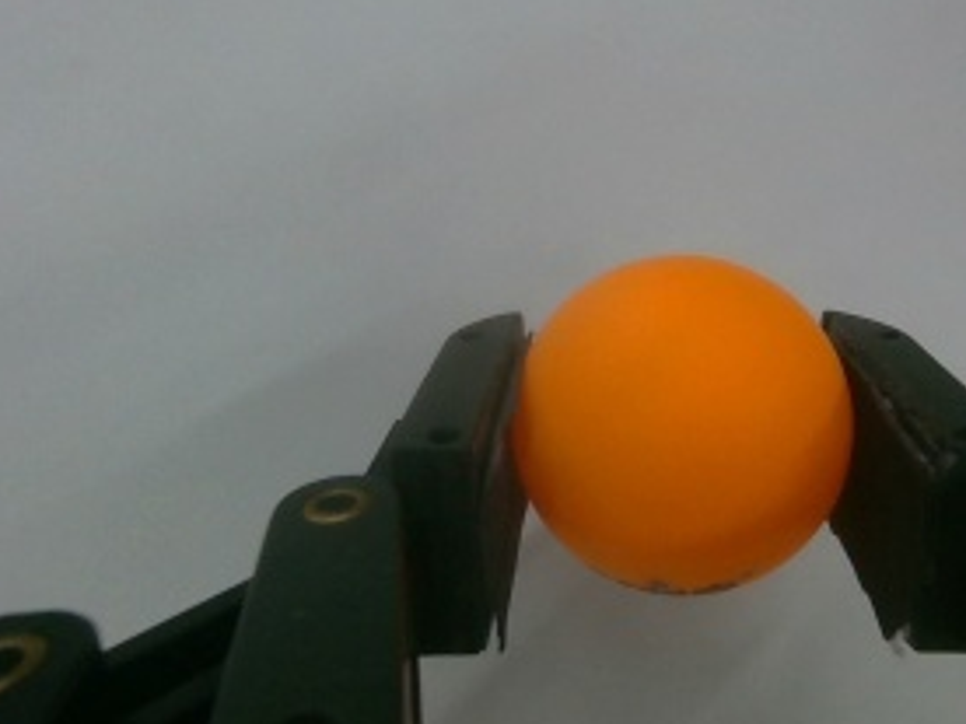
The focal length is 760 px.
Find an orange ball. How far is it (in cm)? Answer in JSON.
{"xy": [684, 407], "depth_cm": 6.9}
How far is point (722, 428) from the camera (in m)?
0.068
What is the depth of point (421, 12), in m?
0.200
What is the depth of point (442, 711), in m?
0.120
